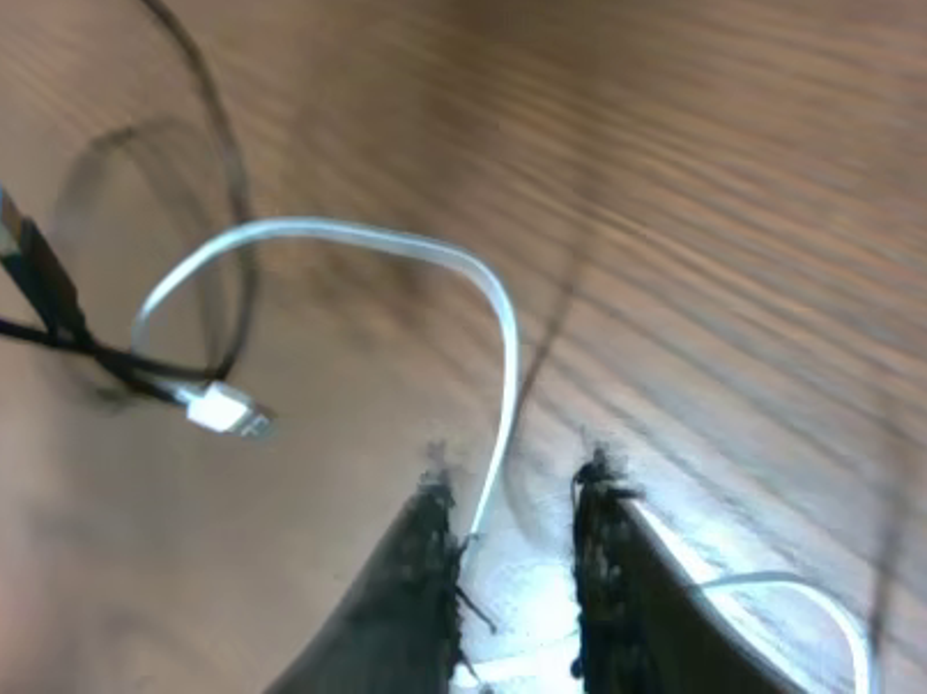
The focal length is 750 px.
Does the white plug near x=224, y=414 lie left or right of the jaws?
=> Left
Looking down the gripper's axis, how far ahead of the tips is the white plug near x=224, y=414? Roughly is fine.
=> 22 cm
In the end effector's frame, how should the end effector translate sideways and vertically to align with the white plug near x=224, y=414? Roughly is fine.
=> Left 13 cm / down 14 cm
